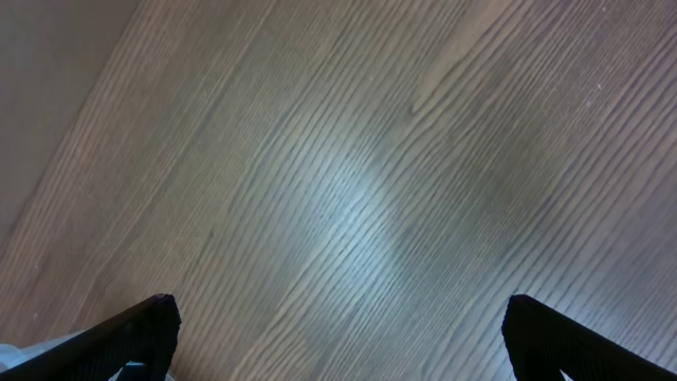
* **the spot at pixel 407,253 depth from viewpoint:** 14.5 in
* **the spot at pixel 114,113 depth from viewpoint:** 17.7 in
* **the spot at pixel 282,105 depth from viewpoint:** 15.8 in
